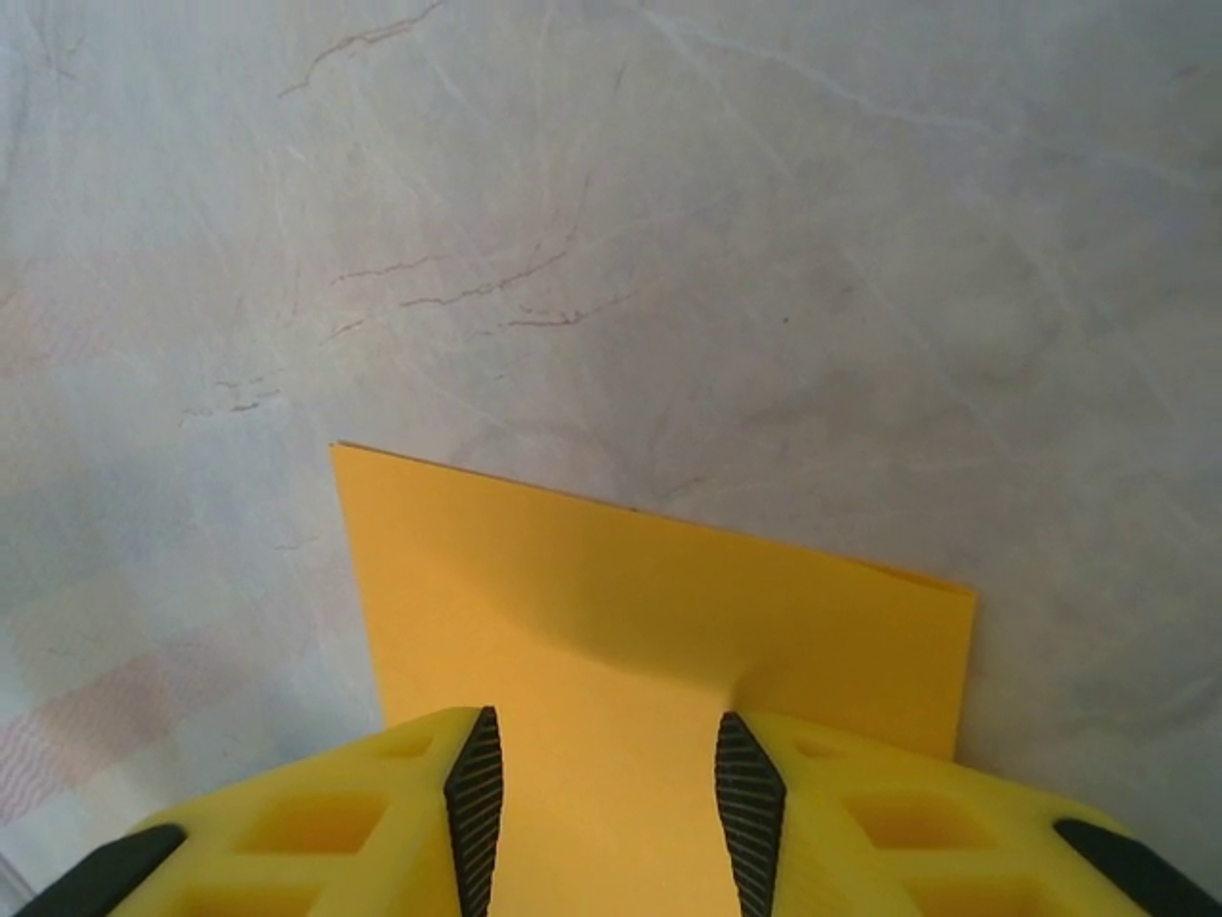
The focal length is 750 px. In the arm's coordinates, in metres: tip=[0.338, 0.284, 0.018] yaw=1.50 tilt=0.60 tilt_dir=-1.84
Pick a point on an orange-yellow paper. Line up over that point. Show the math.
Orange-yellow paper: pixel (608, 625)
Spot straight below the gripper: (644, 712)
Gap right in the picture ≈ -0.005 m
Gap up in the picture ≈ 0.012 m
Picture right, in the arm's axes = (cos(yaw), sin(yaw)) = (cos(1.50), sin(1.50)) = (0.071, 0.997)
Picture up, in the arm's axes = (-sin(yaw), cos(yaw)) = (-0.997, 0.071)
Move = gap right · picture right + gap up · picture up = -0.005 · (0.071, 0.997) + 0.012 · (-0.997, 0.071) = (-0.012, -0.004) m
New position = tip + move = (0.338, 0.284) + (-0.012, -0.004) = (0.326, 0.280) m
Distance to move = √((-0.012)² + (-0.004)²) = 0.013 m
Lined up already (within 0.02 m)? 0.013 < 0.02, so yes
